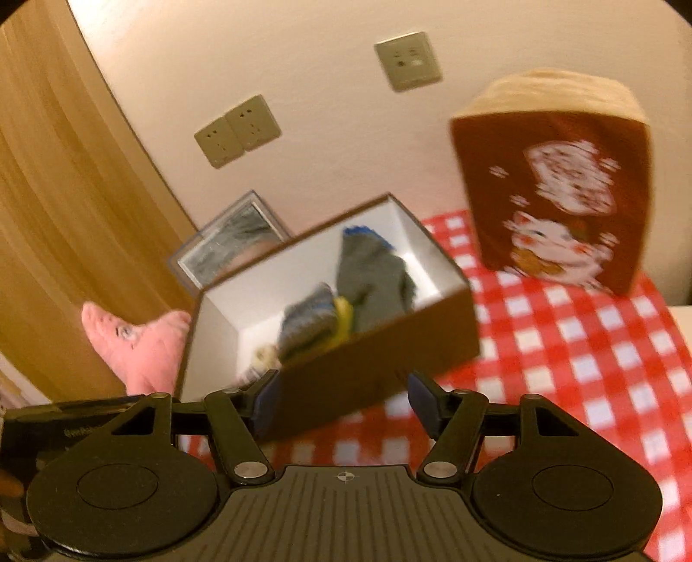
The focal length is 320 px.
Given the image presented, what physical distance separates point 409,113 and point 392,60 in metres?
0.099

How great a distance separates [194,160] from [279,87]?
24.6cm

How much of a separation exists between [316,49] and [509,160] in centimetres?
36.1

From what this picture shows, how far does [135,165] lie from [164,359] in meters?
0.430

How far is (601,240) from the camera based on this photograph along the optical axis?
0.270 meters

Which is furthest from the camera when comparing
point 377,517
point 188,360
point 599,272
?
point 188,360

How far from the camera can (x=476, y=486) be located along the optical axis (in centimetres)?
5.0

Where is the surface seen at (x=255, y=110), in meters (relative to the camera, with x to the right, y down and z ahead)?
(-0.161, -0.341, 0.495)

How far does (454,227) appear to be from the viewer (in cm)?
53.4

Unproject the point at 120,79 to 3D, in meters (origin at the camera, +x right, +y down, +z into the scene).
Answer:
(-0.480, -0.472, 0.444)

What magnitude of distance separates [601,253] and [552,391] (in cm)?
16.7

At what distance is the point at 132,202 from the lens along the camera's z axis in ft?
1.739

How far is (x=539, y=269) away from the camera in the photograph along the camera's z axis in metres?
0.360

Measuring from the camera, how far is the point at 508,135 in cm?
27.0

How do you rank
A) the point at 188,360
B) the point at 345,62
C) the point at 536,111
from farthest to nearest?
the point at 345,62
the point at 188,360
the point at 536,111

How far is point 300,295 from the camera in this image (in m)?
0.538

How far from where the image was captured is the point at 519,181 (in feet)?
0.991

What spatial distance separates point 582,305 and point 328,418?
0.338 m

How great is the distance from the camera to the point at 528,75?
30.9 cm

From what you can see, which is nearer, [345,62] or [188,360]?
[188,360]

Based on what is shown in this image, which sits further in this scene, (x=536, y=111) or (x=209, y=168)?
(x=209, y=168)

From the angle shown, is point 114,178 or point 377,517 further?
point 114,178

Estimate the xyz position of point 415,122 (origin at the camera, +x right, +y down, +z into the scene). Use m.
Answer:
(0.118, -0.297, 0.478)
